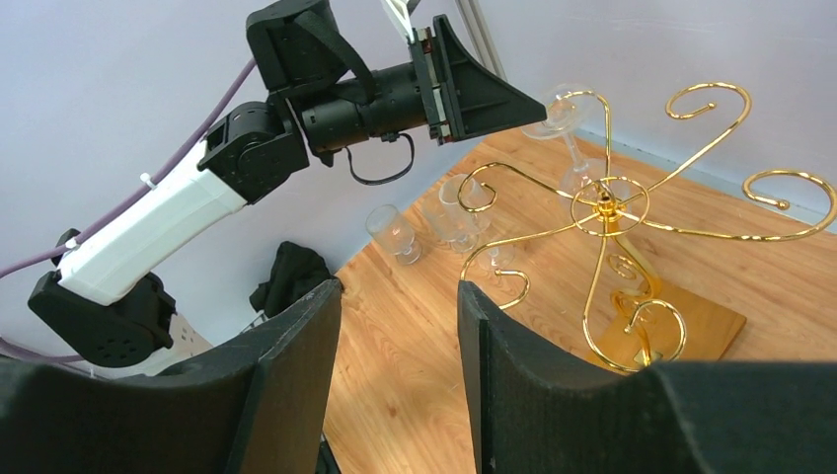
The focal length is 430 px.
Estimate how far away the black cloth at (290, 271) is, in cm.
86.5
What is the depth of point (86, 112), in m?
0.613
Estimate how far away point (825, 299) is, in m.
0.491
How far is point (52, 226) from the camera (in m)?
0.659
